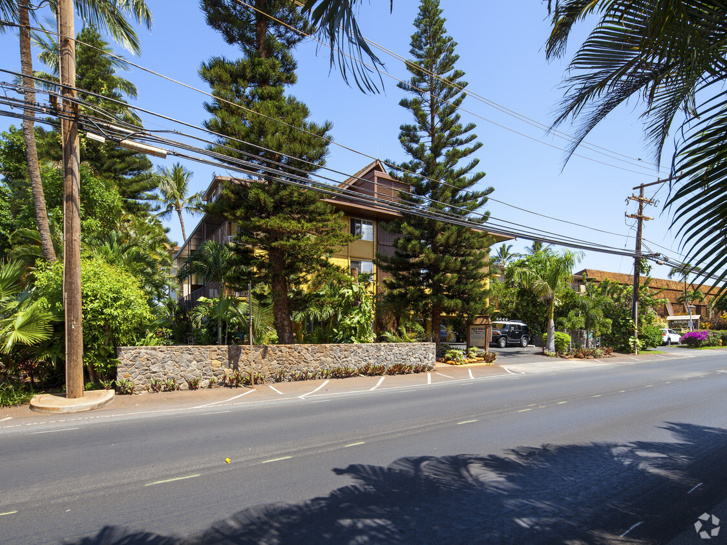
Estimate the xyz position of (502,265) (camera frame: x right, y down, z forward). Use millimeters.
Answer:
(13822, -739, 45469)

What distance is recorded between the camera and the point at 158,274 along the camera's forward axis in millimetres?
18750

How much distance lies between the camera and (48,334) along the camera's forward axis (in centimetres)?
1173

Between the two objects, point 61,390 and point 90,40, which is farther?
point 90,40

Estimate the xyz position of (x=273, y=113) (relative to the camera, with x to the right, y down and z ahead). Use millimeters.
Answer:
(-3108, -5489, 15812)

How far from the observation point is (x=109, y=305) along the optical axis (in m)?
12.2

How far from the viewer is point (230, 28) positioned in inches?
664

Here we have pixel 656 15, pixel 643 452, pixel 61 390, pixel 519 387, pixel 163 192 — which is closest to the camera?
pixel 656 15

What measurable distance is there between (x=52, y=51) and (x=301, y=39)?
8734 mm

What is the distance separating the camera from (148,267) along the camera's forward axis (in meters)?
16.8

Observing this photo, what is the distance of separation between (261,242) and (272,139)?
12.1ft

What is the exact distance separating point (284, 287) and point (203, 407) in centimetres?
669

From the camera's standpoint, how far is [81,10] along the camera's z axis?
1329 centimetres

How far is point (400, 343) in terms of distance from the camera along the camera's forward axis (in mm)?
19203

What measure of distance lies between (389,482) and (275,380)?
1046 centimetres

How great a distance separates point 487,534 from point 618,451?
3.99 m

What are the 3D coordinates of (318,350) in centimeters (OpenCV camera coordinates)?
(-164, 286, 1678)

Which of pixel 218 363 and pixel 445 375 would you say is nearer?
pixel 218 363

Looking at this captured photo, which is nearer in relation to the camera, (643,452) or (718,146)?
(718,146)

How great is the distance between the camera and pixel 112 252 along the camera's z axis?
14.2 meters

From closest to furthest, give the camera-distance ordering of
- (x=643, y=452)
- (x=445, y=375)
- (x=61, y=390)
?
(x=643, y=452)
(x=61, y=390)
(x=445, y=375)

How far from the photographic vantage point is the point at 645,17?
134 inches

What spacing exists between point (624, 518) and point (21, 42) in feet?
57.5
